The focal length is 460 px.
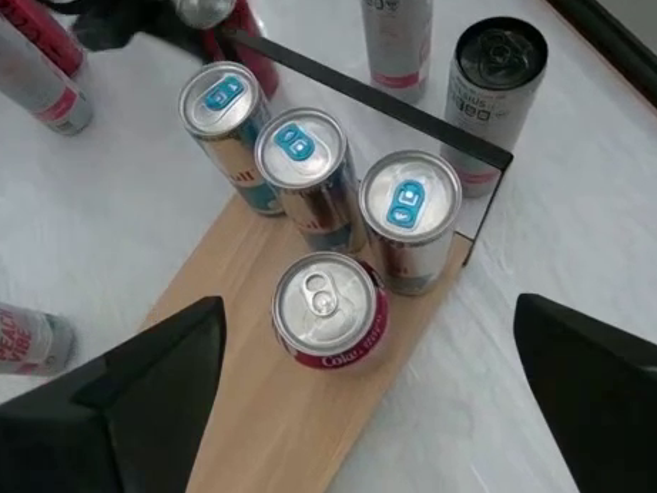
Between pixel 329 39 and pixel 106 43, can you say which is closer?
pixel 106 43

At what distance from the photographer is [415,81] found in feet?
1.40

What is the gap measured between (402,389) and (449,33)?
35.8 centimetres

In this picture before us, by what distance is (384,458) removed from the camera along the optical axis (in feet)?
1.19

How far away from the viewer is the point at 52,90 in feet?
1.50

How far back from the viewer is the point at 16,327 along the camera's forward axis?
1.224ft

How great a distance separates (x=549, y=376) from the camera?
0.10m

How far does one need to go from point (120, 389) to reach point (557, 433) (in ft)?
0.27

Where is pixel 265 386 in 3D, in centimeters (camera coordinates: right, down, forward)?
(-4.7, 10.6, 35.1)

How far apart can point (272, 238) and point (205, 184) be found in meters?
0.13

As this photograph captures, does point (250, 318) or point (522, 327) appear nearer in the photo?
point (522, 327)

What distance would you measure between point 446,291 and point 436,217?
137mm

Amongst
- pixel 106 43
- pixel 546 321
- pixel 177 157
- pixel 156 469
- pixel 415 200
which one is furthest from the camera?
pixel 177 157

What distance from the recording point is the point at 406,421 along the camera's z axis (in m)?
0.37

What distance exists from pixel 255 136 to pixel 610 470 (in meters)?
0.24

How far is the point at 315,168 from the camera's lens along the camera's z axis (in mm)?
251

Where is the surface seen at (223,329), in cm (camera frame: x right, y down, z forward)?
(-2.3, 1.8, 10.3)

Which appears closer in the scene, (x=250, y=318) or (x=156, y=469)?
(x=156, y=469)

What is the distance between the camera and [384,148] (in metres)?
0.45

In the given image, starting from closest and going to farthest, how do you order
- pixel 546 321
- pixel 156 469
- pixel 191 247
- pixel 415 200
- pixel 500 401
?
pixel 156 469 < pixel 546 321 < pixel 415 200 < pixel 500 401 < pixel 191 247

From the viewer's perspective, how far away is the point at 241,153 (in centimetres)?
28.7

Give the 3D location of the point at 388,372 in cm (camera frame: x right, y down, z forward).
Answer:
(4.4, 9.2, 33.9)

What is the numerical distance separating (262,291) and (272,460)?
0.413 feet
